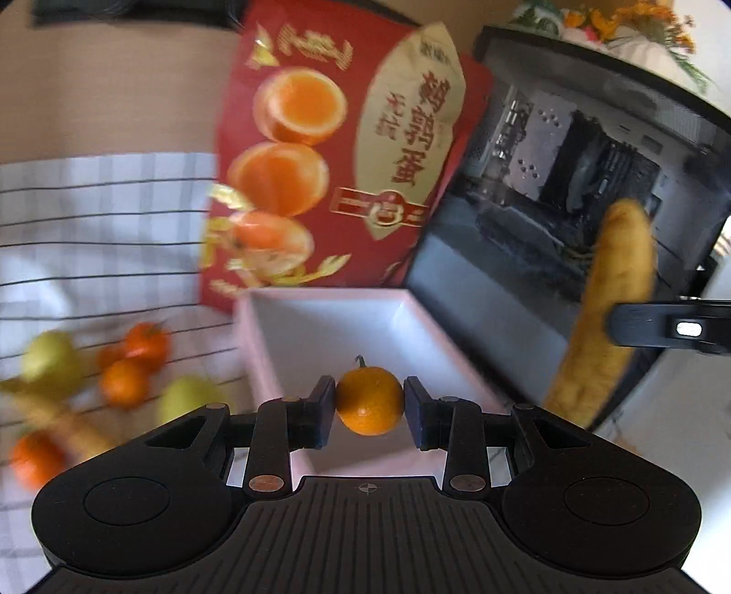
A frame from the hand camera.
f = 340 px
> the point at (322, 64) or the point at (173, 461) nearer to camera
point at (173, 461)
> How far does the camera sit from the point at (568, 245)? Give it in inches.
13.4
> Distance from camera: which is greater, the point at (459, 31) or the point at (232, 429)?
point at (459, 31)
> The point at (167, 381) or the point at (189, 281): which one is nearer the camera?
point at (167, 381)
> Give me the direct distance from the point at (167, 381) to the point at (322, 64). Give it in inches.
12.0
